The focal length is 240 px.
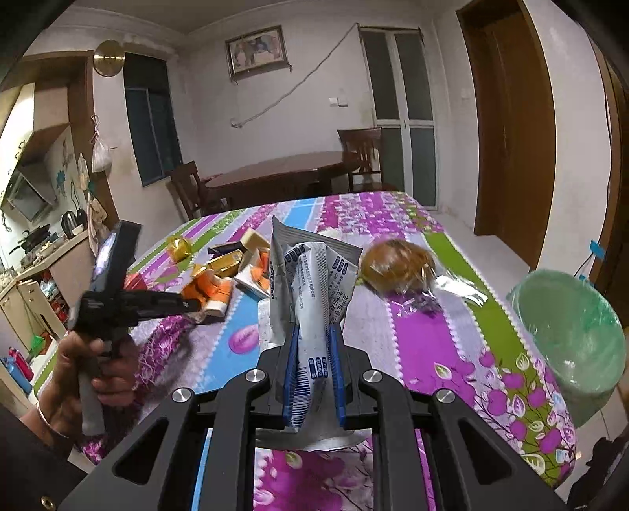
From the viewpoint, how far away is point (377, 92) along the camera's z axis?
1.911 metres

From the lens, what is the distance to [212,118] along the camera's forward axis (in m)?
2.099

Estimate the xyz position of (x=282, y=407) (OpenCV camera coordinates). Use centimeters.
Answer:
(-0.9, 4.2, 6.4)

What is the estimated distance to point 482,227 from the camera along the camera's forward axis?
6.015ft

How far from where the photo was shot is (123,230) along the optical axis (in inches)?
7.59

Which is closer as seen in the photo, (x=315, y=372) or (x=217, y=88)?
(x=315, y=372)

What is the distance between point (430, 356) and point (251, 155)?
101.51 inches

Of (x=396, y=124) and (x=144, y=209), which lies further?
(x=396, y=124)

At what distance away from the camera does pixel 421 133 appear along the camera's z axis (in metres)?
2.075

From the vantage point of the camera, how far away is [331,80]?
1.853 metres

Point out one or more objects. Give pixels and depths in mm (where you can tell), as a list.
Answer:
- green-lined bin (569,334)
- crumpled grey-white wrapper (310,283): 120 mm

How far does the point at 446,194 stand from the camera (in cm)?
230.8

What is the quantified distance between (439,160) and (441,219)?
647 millimetres

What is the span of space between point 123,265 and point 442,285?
1.251 feet

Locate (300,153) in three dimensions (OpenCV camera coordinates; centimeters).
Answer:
(-12.2, -116.2, 226.7)

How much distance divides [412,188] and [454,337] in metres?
2.583

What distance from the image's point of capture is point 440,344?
217 mm

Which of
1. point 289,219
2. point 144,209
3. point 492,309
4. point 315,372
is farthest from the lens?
point 144,209
